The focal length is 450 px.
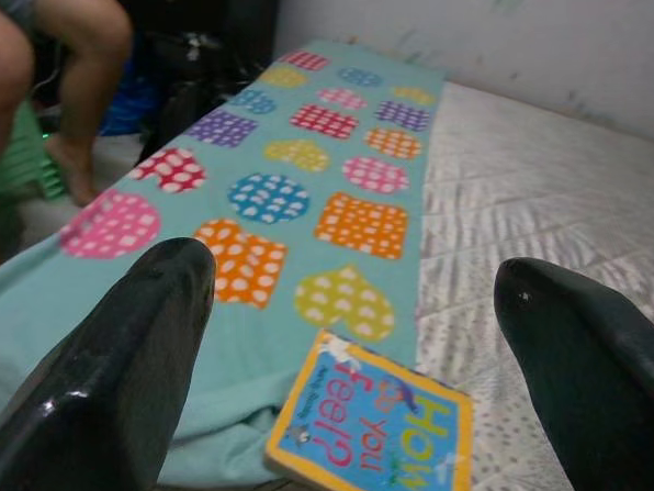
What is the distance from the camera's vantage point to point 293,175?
2.588 ft

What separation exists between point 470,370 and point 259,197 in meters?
0.406

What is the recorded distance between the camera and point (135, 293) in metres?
0.071

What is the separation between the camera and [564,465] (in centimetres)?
7.7

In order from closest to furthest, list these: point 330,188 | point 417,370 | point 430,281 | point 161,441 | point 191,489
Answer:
1. point 161,441
2. point 191,489
3. point 417,370
4. point 430,281
5. point 330,188

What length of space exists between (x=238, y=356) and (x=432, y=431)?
0.215 m

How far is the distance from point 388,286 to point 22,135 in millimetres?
970

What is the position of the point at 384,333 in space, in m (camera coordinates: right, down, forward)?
(0.071, 0.109, 0.552)

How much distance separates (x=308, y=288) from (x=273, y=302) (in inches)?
2.14

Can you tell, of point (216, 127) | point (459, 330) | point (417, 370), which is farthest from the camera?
point (216, 127)

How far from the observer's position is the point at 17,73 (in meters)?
0.736

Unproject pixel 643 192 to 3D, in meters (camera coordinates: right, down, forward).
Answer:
(0.752, -0.125, 1.052)

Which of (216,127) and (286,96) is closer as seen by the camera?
(216,127)

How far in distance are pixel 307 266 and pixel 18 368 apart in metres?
0.341

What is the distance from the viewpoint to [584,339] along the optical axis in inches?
2.79

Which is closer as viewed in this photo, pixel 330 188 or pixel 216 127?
pixel 330 188

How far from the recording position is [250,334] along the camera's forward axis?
1.659 ft

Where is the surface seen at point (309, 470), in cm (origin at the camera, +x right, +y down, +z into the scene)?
(-1.5, 19.5, 38.6)

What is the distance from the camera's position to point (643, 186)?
108.4 centimetres

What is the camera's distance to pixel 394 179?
2.784 feet

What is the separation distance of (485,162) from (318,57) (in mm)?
612

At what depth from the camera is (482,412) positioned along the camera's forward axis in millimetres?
495

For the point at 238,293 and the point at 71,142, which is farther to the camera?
the point at 71,142
